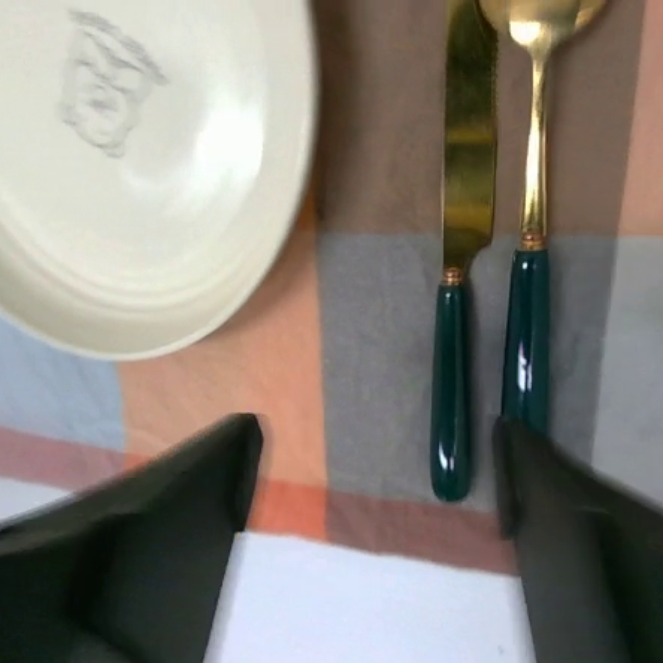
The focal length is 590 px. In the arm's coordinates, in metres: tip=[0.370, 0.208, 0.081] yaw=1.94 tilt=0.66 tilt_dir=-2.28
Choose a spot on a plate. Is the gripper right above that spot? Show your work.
Plate: at (109, 150)
Going straight down, the gripper lands at: (438, 365)
Error right in the picture: about -0.134 m
Error up in the picture: about 0.072 m
Picture right, in the arm's axes = (cos(yaw), sin(yaw)) = (cos(1.94), sin(1.94)) = (-0.361, 0.933)
Picture up, in the arm's axes = (-sin(yaw), cos(yaw)) = (-0.933, -0.361)
Move = error right * picture right + error up * picture up = -0.134 * (-0.361, 0.933) + 0.072 * (-0.933, -0.361) = (-0.019, -0.151) m
Goal = tip + move = (0.370, 0.208) + (-0.019, -0.151) = (0.351, 0.057) m
Length of the move = sqrt((-0.019)^2 + (-0.151)^2) = 0.152 m
Lined up (within 0.02 m)? 0.152 >= 0.02, so no
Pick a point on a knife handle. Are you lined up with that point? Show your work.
Knife handle: at (451, 469)
Going straight down, the gripper lands at: (438, 365)
Error right in the picture: about 0.005 m
Error up in the picture: about -0.039 m
Picture right, in the arm's axes = (cos(yaw), sin(yaw)) = (cos(1.94), sin(1.94)) = (-0.361, 0.933)
Picture up, in the arm's axes = (-sin(yaw), cos(yaw)) = (-0.933, -0.361)
Move = error right * picture right + error up * picture up = 0.005 * (-0.361, 0.933) + (-0.039) * (-0.933, -0.361) = (0.035, 0.019) m
Goal = tip + move = (0.370, 0.208) + (0.035, 0.019) = (0.405, 0.227) m
Length of the move = sqrt(0.035^2 + 0.019^2) = 0.040 m
Lined up (within 0.02 m)? 0.040 >= 0.02, so no
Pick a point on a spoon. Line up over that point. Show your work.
Spoon: at (538, 26)
Going straight down, the gripper lands at: (438, 365)
Error right in the picture: about 0.026 m
Error up in the picture: about 0.103 m
Picture right, in the arm's axes = (cos(yaw), sin(yaw)) = (cos(1.94), sin(1.94)) = (-0.361, 0.933)
Picture up, in the arm's axes = (-sin(yaw), cos(yaw)) = (-0.933, -0.361)
Move = error right * picture right + error up * picture up = 0.026 * (-0.361, 0.933) + 0.103 * (-0.933, -0.361) = (-0.105, -0.013) m
Goal = tip + move = (0.370, 0.208) + (-0.105, -0.013) = (0.265, 0.195) m
Length of the move = sqrt((-0.105)^2 + (-0.013)^2) = 0.106 m
Lined up to begin with (within 0.02 m)? 0.106 >= 0.02, so no
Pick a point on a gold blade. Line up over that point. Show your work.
Gold blade: at (468, 118)
Going straight down, the gripper lands at: (438, 365)
Error right in the picture: about 0.007 m
Error up in the picture: about 0.079 m
Picture right, in the arm's axes = (cos(yaw), sin(yaw)) = (cos(1.94), sin(1.94)) = (-0.361, 0.933)
Picture up, in the arm's axes = (-sin(yaw), cos(yaw)) = (-0.933, -0.361)
Move = error right * picture right + error up * picture up = 0.007 * (-0.361, 0.933) + 0.079 * (-0.933, -0.361) = (-0.076, -0.022) m
Goal = tip + move = (0.370, 0.208) + (-0.076, -0.022) = (0.294, 0.186) m
Length of the move = sqrt((-0.076)^2 + (-0.022)^2) = 0.079 m
Lined up to begin with (within 0.02 m)? 0.079 >= 0.02, so no
